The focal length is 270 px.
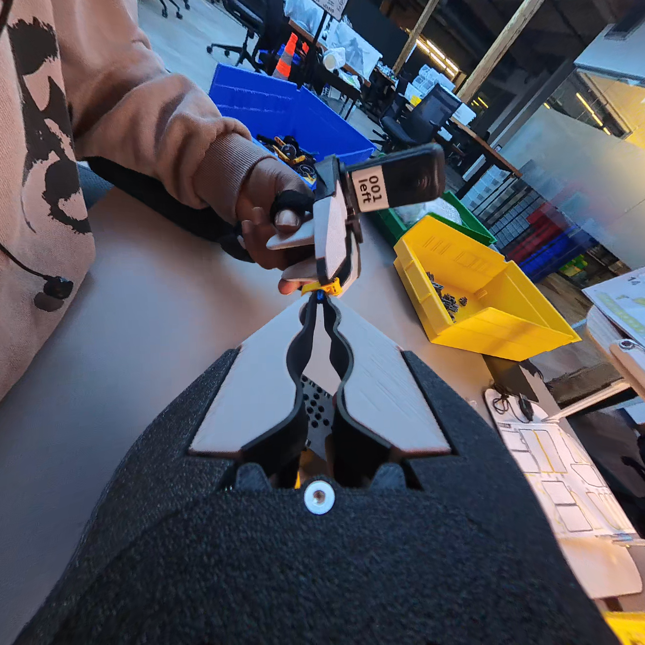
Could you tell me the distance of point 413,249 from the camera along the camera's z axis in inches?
20.15

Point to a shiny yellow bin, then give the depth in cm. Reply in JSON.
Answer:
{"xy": [481, 300], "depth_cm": 62.9}

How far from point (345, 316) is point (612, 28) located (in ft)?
23.172

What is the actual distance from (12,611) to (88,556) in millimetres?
143

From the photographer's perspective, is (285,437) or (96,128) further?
(96,128)

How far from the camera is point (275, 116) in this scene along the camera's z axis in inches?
22.15

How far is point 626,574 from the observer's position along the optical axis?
0.314m

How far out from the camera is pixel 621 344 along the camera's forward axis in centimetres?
29.7

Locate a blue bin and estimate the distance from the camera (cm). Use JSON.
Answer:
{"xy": [279, 108], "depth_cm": 56.1}

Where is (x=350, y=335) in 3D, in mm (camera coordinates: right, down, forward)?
(10, 5, 102)

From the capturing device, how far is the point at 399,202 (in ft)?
0.838

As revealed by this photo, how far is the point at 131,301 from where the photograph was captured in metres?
0.225

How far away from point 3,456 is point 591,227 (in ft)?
17.002

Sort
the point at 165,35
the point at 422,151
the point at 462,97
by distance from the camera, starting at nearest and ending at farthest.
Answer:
the point at 422,151 < the point at 165,35 < the point at 462,97

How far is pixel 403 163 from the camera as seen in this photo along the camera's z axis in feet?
0.763

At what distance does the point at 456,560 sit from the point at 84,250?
0.282m

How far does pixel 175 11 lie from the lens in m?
3.330

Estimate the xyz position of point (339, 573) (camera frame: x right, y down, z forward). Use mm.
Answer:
(3, 39, 42)

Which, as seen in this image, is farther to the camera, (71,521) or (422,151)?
(422,151)
